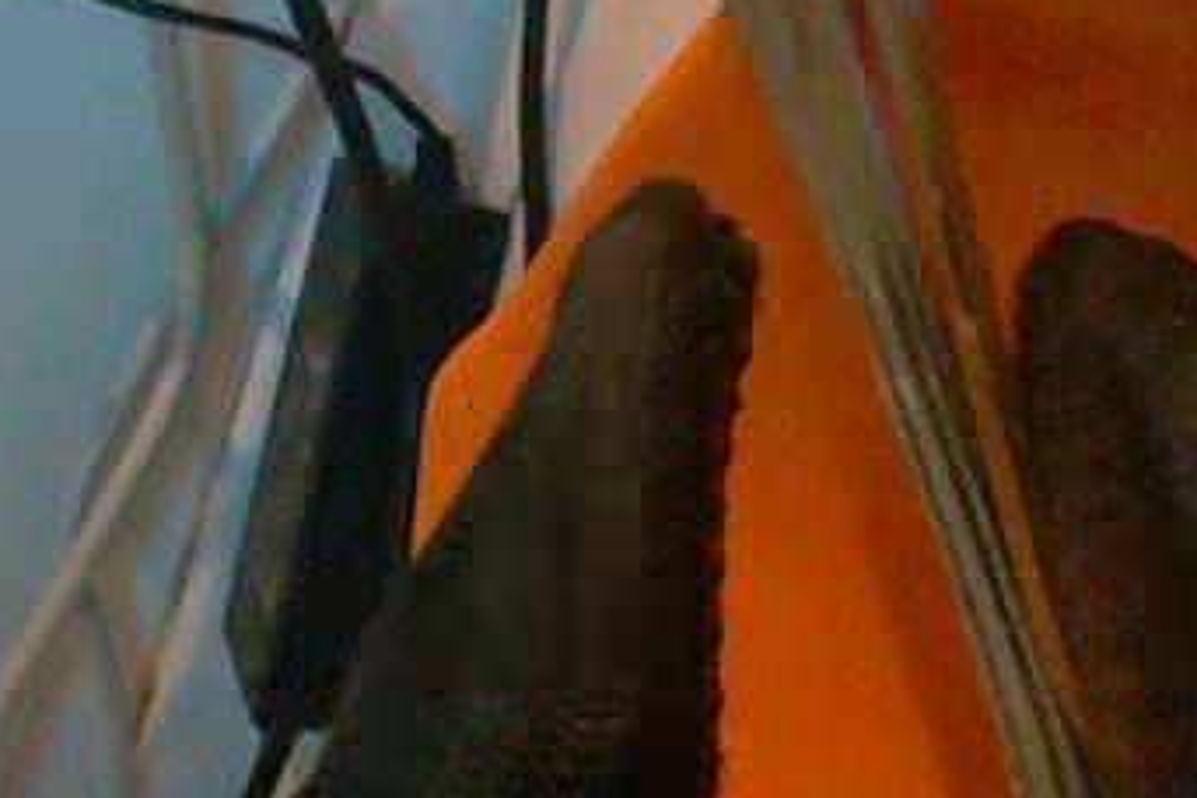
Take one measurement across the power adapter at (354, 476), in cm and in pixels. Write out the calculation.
Physical size: about 15.5 cm
Endpoints: (290, 748), (431, 152)
Apparent size = sqrt((431 - 290)^2 + (748 - 152)^2) = 612 px
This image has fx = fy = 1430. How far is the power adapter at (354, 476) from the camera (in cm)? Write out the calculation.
Distance from the camera = focal length * physical size / apparent size = 1430 * 15.5 / 612 = 36.2 cm
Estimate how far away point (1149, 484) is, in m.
0.08
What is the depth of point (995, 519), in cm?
9.7
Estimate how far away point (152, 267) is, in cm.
36.7
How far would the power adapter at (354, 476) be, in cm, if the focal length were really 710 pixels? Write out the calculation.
Distance from the camera = focal length * physical size / apparent size = 710 * 15.5 / 612 = 18.0 cm
